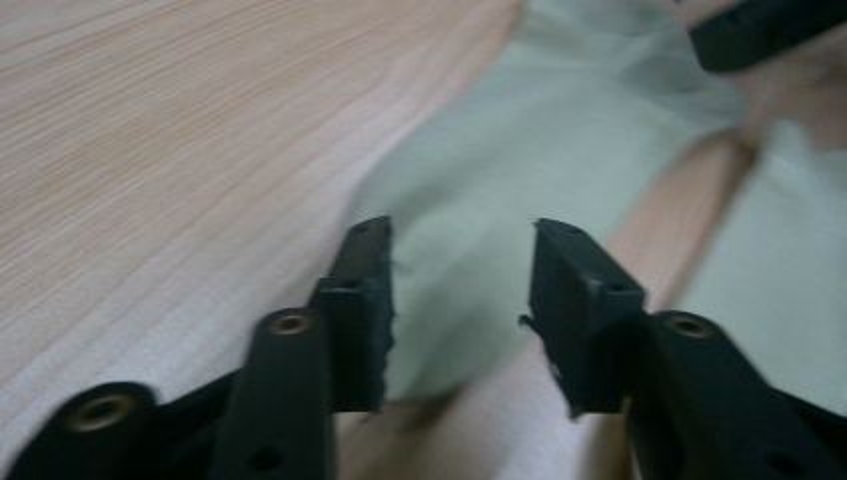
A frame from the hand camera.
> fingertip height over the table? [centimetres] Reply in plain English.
To bring its tips level with the table, the hand must descend 1.7 cm.
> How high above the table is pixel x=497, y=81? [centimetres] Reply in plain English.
Measured up from the table, pixel x=497, y=81 is at 0.0 cm.
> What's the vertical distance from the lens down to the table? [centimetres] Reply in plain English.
The camera is 12.1 cm above the table.
